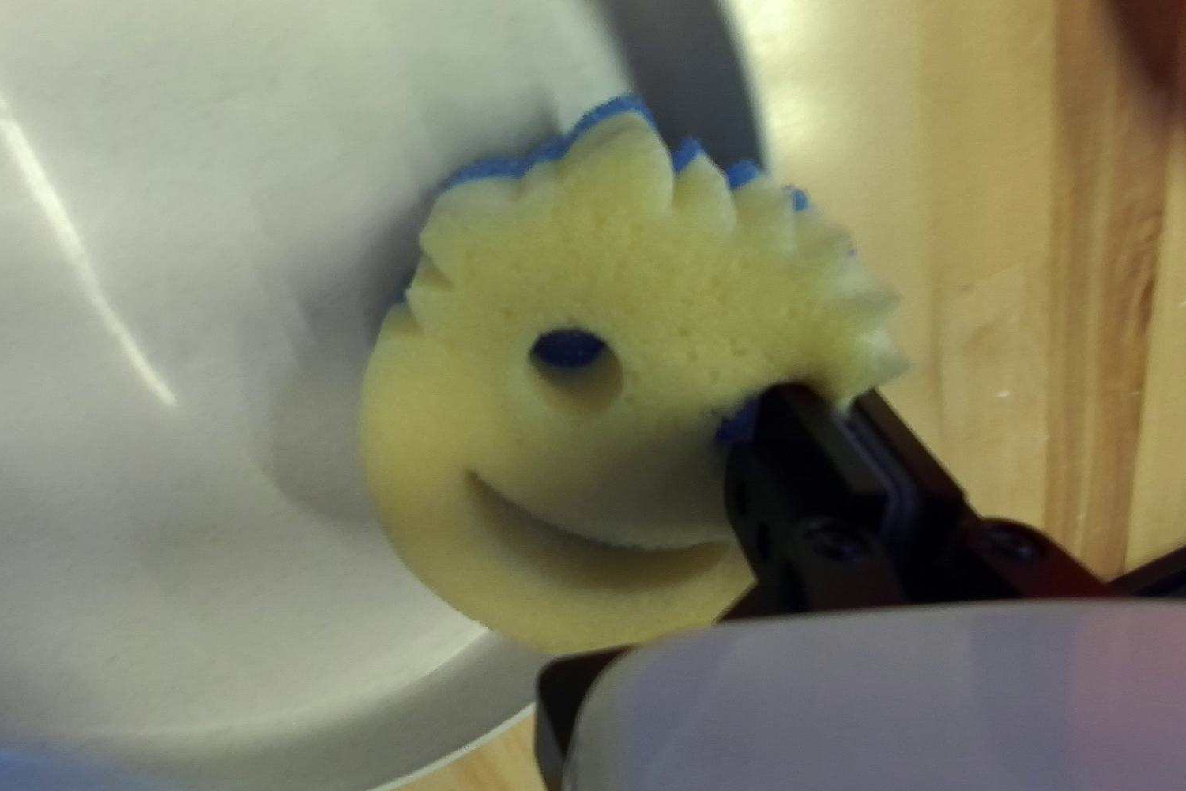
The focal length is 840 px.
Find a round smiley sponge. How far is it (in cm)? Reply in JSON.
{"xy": [642, 285], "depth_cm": 13.8}
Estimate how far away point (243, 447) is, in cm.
19.0
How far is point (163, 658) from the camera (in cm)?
21.1
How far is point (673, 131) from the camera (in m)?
0.17
